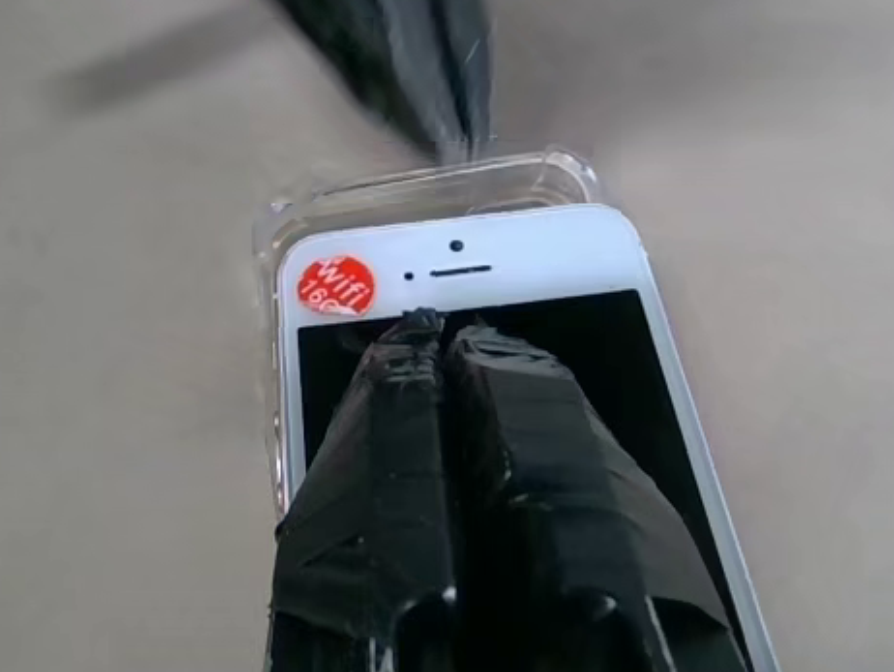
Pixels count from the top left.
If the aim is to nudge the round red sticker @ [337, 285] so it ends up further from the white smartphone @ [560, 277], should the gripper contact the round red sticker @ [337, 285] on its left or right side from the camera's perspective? right
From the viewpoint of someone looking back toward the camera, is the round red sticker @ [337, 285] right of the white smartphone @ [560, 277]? yes
